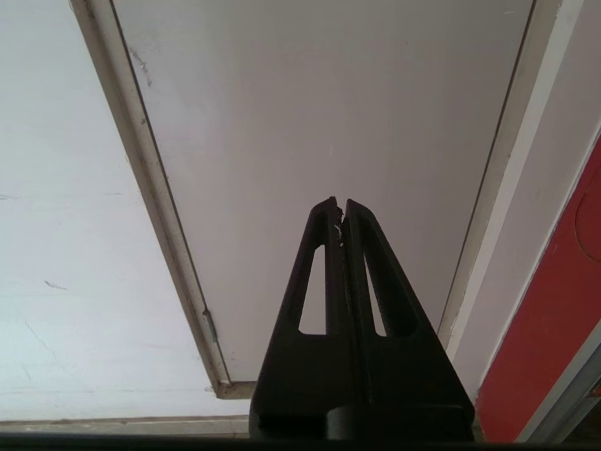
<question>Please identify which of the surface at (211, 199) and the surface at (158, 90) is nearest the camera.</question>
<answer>The closer one is the surface at (158, 90).</answer>
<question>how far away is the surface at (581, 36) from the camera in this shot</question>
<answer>47.8 centimetres, roughly.</answer>
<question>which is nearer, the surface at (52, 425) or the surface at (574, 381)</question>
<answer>It's the surface at (574, 381).</answer>
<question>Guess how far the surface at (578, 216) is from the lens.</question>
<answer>Its depth is about 60.0 centimetres.</answer>
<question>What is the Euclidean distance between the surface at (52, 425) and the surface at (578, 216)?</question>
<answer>About 137.4 centimetres apart.</answer>
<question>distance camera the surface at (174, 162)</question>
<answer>Close to 62.6 centimetres.</answer>
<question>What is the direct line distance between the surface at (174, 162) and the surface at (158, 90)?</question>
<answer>Roughly 11.3 centimetres.</answer>
